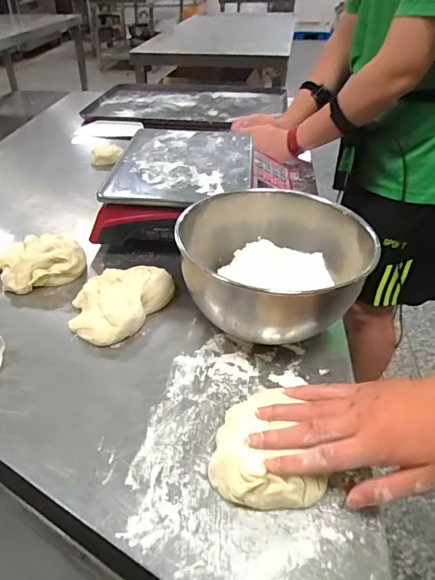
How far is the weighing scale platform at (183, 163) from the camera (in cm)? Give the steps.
Edges: (104, 181), (250, 186)
Real size ≈ 24.9 cm
Size in the image = √((250 − 104)² + (186 − 181)²) = 146 px
Focal length ≈ 420 px
Distance from the camera = focal length × real size / size in the image = 420 × 24.9 / 146 = 71.6 cm
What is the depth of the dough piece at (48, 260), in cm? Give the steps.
Edges: (0, 275), (86, 256)
Real size ≈ 13.2 cm
Size in the image = √((86 − 0)² + (275 − 256)²) = 88 px
Distance from the camera = focal length × real size / size in the image = 420 × 13.2 / 88 = 63.0 cm
